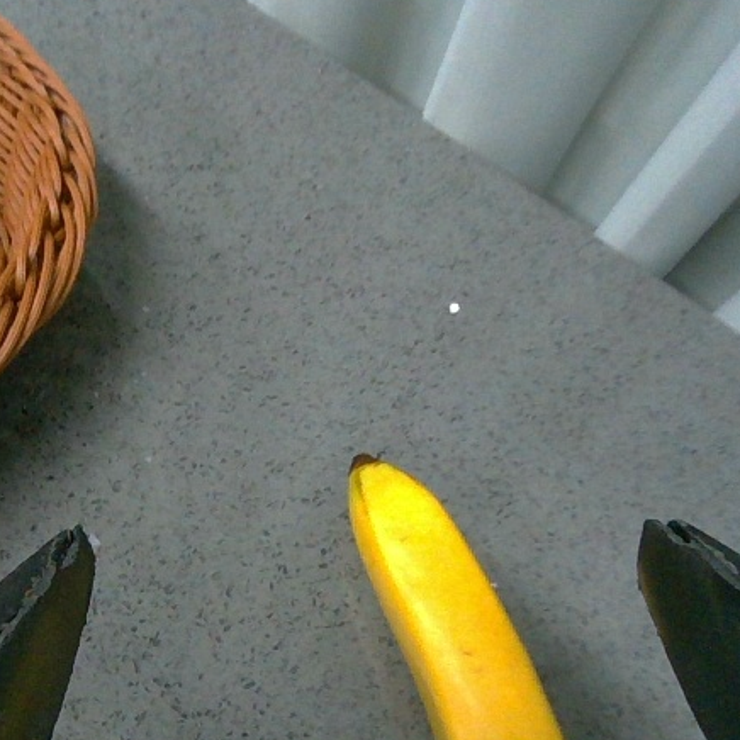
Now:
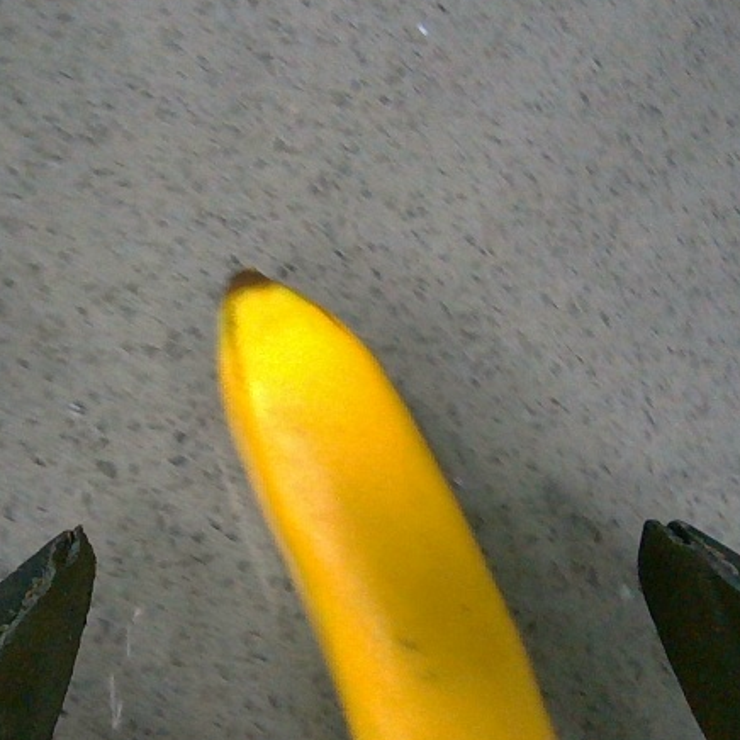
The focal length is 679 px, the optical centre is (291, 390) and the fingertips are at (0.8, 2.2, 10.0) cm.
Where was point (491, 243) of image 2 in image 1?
[504, 435]
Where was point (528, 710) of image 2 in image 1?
[535, 696]
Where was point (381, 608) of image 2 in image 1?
[448, 633]
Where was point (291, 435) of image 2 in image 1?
[394, 541]
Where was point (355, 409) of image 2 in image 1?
[431, 527]
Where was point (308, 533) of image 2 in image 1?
[405, 594]
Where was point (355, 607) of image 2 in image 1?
[433, 635]
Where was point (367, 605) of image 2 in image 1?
[440, 632]
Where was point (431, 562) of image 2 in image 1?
[478, 609]
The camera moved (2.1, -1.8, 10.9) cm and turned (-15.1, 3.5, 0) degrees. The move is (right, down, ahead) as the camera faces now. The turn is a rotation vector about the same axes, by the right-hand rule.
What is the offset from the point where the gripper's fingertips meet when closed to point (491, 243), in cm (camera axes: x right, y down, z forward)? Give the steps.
Match in image 1: (504, 435)
Lens distortion: small, but the parallax is too slight for a reliable depth
Depth ~ 17.5 cm
Right of the camera = (x - centre x) * depth / focal length = (491 - 291) * 17.5 / 679 = 5.2 cm
Down from the camera = (y - centre y) * depth / focal length = (243 - 390) * 17.5 / 679 = -3.8 cm
From the fingertips = (right, down, depth) - fingertips = (5.2, -3.8, 17.5) - (0.8, 2.2, 10.0) = (4.4, -6.0, 7.5) cm
Between the fingers? no
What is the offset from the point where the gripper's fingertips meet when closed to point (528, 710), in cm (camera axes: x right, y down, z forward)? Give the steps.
Match in image 1: (535, 696)
Lens distortion: small
Without the rotation = (535, 696) rotated by (15.1, -3.5, 0) degrees = (472, 496)
Shift in y = 496 - 710 = -214 px
Pixels from centre = 496 - 390 = 106 px
Depth = (focal length * move down - pixels from centre * move ahead) / shift = (679 * (-1.8) - 106 * 10.9) / (-214) = (-1222.2 - 1155.4) / (-214) = -2377.6 / (-214) = 11.1 cm
Right of the camera = (x - centre x) * depth / focal length = (528 - 291) * 11.1 / 679 = 3.9 cm
Down from the camera = (y - centre y) * depth / focal length = (710 - 390) * 11.1 / 679 = 5.2 cm
From the fingertips = (right, down, depth) - fingertips = (3.9, 5.2, 11.1) - (0.8, 2.2, 10.0) = (3.1, 3.0, 1.1) cm
Between the fingers? no
